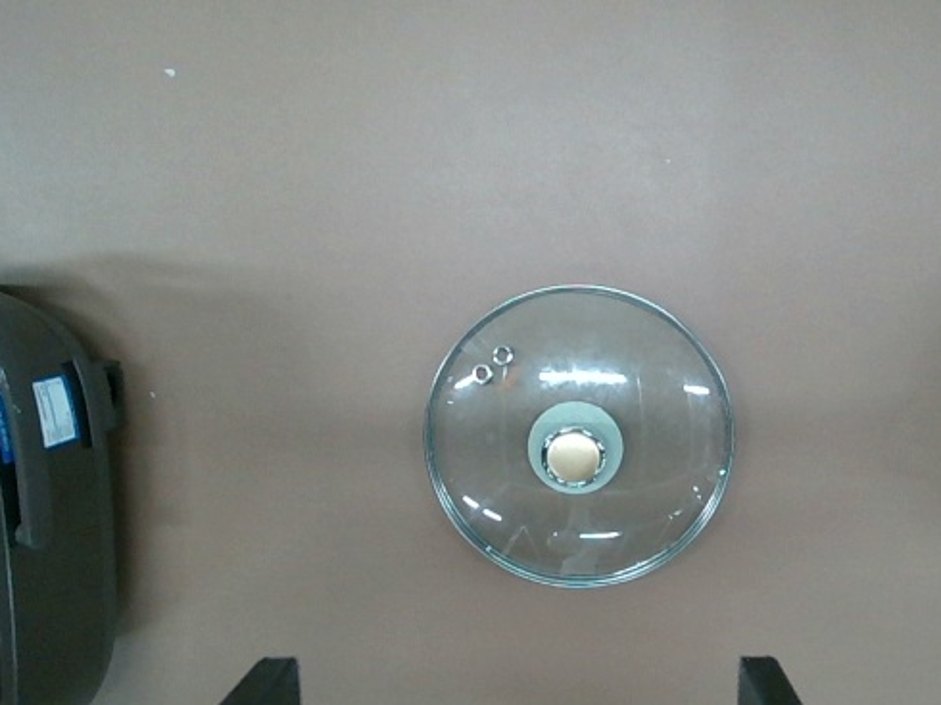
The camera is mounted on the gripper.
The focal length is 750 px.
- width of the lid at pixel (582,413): 9.4 inches
